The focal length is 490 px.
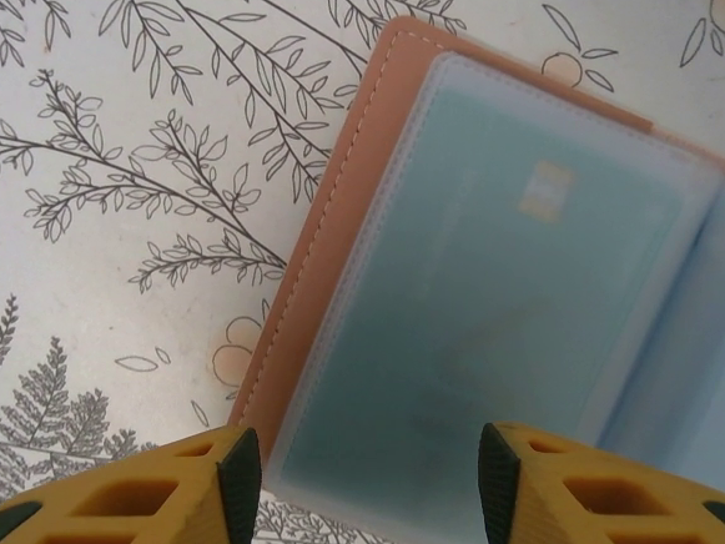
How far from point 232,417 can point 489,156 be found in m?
0.079

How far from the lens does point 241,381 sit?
4.35 inches

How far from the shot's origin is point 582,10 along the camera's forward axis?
100 mm

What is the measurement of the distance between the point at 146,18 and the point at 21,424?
9.5 cm

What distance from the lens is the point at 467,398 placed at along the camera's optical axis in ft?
0.331

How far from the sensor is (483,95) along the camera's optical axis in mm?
95

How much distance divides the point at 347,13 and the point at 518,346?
0.077 m

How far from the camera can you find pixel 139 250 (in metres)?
0.108

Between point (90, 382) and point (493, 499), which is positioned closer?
point (493, 499)

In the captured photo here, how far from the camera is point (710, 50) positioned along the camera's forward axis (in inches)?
3.98

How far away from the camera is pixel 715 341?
10.4 centimetres

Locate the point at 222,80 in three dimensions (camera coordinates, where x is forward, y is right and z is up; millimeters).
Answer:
(103, -29, 40)

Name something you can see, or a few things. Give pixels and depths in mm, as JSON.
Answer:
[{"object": "credit card", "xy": [503, 283], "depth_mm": 98}, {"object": "open card holder", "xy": [378, 258], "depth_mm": 99}]

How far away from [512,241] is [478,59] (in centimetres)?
3.9

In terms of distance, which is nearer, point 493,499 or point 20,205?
point 493,499

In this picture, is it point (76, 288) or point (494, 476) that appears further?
point (76, 288)

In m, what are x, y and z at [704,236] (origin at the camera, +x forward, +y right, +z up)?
(0.101, 0.071, 0.007)

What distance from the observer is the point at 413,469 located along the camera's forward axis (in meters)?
0.104
